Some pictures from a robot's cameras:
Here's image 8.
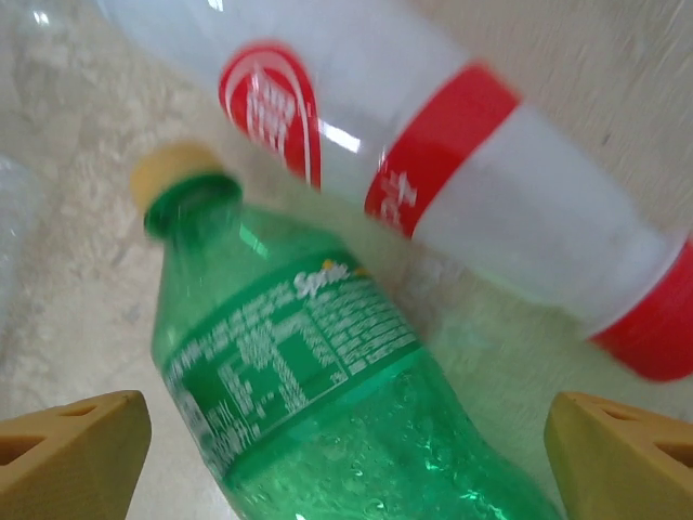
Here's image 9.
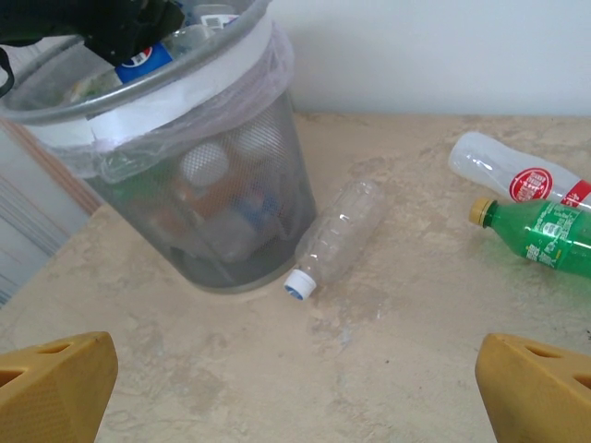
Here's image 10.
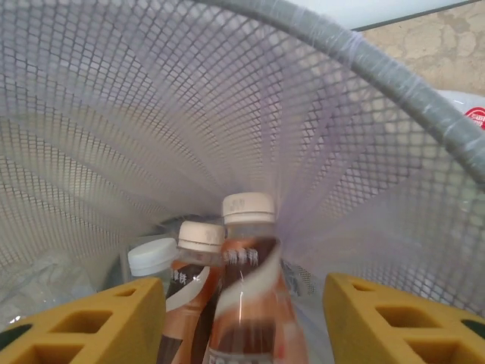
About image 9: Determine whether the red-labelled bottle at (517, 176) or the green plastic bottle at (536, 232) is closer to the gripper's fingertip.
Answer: The green plastic bottle
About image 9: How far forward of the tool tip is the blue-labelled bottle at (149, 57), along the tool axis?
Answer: About 23 cm
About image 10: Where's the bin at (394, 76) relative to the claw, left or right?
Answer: Right
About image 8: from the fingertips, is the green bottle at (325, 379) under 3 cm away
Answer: Yes
